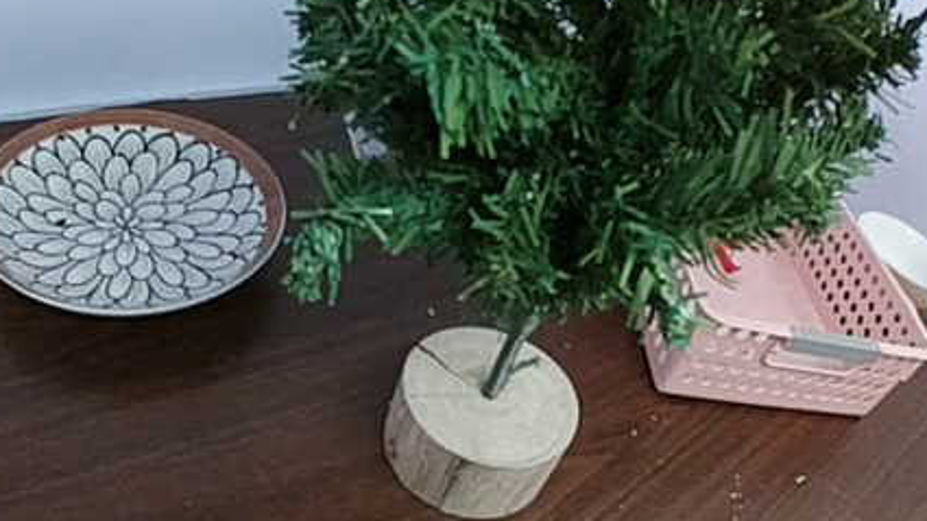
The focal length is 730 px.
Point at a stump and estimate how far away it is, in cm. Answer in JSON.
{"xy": [474, 454], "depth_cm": 32.9}
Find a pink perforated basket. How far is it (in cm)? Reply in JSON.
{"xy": [843, 356], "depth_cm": 43.8}
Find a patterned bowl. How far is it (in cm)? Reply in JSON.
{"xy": [116, 214], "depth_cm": 44.2}
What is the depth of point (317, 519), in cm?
32.9
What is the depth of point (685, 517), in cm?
38.9
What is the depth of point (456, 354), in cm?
38.1
